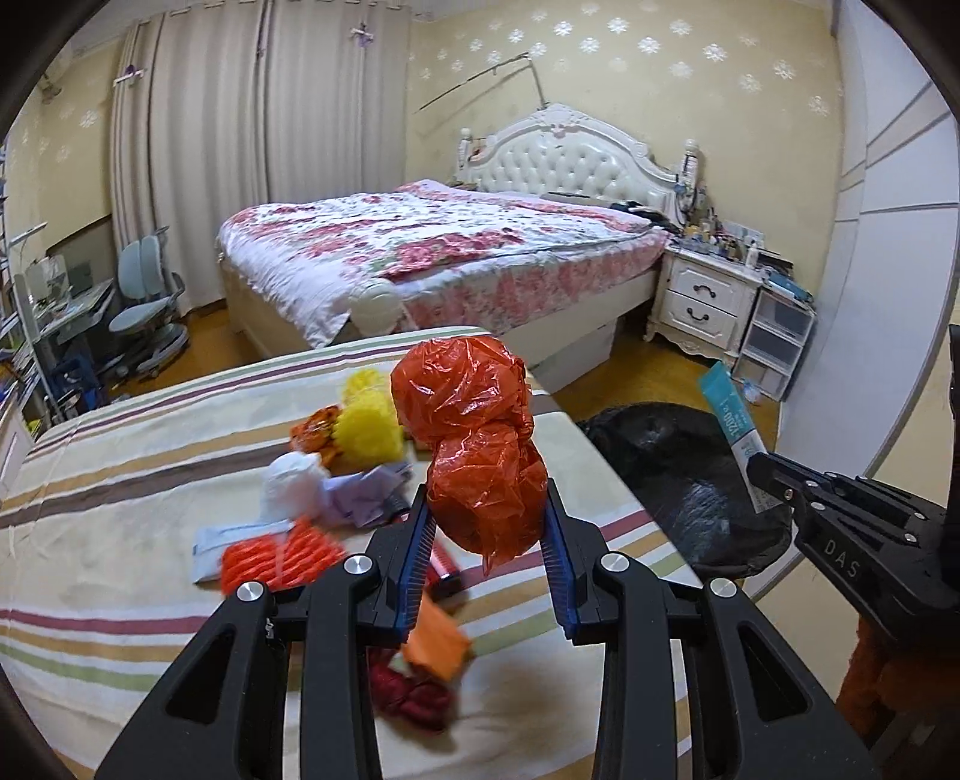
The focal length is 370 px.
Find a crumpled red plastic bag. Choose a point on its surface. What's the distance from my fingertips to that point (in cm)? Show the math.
Where the fingertips would meet: at (484, 499), depth: about 13.1 cm
Crumpled red plastic bag: at (474, 444), depth: about 10.1 cm
Forward = object depth - fingertip depth = 10.1 - 13.1 = -3.0 cm
Right of the fingertips: about -0.3 cm
Down from the fingertips: about -2.3 cm
Total distance = sqrt(forward^2 + right^2 + down^2) = sqrt((-3.0)^2 + (-0.3)^2 + (-2.3)^2) = 3.8 cm
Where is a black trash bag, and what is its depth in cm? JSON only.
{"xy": [678, 474], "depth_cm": 46.4}
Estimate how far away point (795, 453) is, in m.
0.886
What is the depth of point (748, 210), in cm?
150.2
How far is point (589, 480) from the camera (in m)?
0.269
